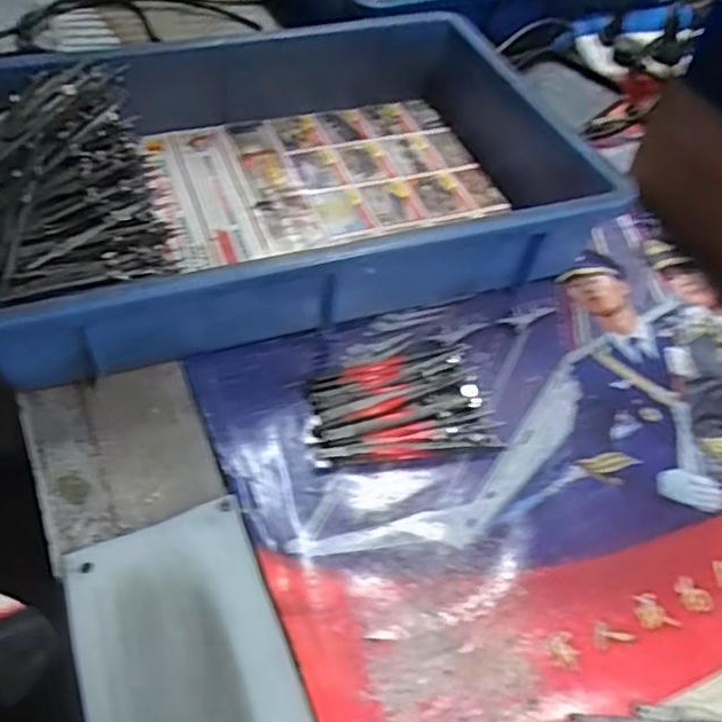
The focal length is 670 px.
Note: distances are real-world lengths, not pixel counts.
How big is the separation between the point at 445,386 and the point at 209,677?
21.5cm

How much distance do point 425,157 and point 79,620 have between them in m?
0.462

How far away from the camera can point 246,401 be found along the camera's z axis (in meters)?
0.418

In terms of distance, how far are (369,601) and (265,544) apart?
0.062 metres

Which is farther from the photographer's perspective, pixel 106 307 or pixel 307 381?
pixel 307 381

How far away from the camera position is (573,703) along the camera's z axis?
0.321 metres

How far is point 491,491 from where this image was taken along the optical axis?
395 mm

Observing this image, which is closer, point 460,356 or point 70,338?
point 70,338

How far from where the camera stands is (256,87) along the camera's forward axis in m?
0.599

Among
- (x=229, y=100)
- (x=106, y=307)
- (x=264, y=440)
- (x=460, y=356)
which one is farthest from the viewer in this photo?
(x=229, y=100)

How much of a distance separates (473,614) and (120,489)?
204mm

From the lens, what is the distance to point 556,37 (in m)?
0.711

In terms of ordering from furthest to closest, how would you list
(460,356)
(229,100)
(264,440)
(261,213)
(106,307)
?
(229,100) → (261,213) → (460,356) → (264,440) → (106,307)

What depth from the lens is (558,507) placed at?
393 mm

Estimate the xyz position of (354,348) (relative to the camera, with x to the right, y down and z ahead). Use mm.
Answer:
(-5, -8, 456)

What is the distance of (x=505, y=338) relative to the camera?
479mm

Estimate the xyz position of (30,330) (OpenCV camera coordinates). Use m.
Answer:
(-0.178, -0.016, 0.354)

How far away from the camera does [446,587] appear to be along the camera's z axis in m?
0.352

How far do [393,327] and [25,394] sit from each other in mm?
245

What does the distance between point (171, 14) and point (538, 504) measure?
741 mm

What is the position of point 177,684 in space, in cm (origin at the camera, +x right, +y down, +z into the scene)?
(-8.5, 15.0, 30.2)

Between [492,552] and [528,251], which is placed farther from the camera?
[528,251]

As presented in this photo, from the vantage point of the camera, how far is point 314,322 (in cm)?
45.2
